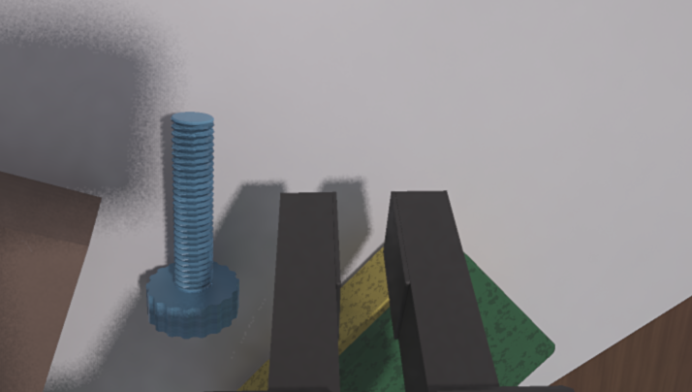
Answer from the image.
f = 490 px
Between the bolt at [193, 282] and the spot at [662, 333], what's closest to the camera?
bolt at [193, 282]

From the bolt at [193, 282], how far is the spot at [662, 333]? In metres, please. Round it.
0.22

Say the depth of the spot at [506, 198]. In metres, please. Round it.
0.17

the spot at [593, 126] or the spot at [179, 127] nearer to camera
spot at [179, 127]

Say the depth of the spot at [37, 313]. In metres, please. Round it.
0.10

what is distance of the spot at [586, 360] to the camera
In metres, please. Round it.
0.22

